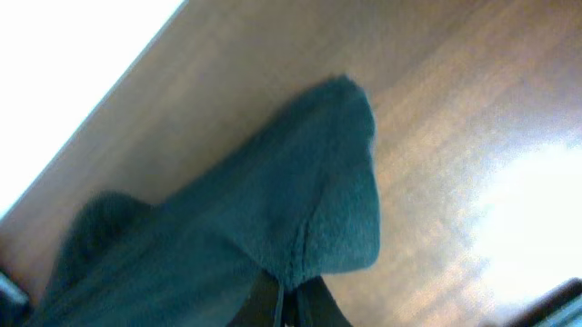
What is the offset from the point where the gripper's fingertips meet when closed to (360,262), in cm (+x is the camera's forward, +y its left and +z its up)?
(32.0, -10.2, -10.7)

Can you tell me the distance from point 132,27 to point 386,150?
20.13 inches

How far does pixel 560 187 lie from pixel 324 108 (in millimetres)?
313

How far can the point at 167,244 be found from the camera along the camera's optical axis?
1.699ft

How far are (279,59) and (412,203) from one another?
307 mm

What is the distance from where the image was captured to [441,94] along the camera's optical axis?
40.7 centimetres

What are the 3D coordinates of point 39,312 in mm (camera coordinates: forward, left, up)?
(603, 512, -309)

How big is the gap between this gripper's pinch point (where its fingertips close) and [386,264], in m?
0.354

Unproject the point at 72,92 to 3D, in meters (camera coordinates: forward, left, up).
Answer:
(0.572, 0.423, 0.138)

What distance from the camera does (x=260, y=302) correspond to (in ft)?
0.208

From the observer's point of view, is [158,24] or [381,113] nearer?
[381,113]

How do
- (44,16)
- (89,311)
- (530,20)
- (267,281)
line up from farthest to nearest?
1. (89,311)
2. (44,16)
3. (530,20)
4. (267,281)

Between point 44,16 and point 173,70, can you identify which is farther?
point 173,70

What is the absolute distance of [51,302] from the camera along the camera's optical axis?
0.595 metres

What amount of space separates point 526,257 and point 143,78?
688mm

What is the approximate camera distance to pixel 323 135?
1.478 feet

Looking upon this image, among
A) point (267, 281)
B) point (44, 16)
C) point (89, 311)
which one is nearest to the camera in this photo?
point (267, 281)

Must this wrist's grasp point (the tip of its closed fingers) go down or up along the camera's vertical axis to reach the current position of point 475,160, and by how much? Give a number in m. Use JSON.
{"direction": "up", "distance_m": 0.038}

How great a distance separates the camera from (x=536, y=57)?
374 mm

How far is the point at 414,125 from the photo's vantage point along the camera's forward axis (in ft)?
1.356

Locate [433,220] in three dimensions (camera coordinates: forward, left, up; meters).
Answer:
(0.392, -0.194, -0.077)

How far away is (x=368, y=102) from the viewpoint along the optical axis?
17.22 inches

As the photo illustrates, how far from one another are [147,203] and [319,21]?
446 millimetres

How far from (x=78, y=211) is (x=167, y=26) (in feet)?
1.381

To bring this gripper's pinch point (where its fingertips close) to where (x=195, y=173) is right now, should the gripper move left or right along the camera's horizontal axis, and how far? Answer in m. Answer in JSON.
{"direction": "left", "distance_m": 0.163}

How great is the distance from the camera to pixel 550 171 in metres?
0.357

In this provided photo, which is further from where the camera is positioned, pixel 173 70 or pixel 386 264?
pixel 173 70
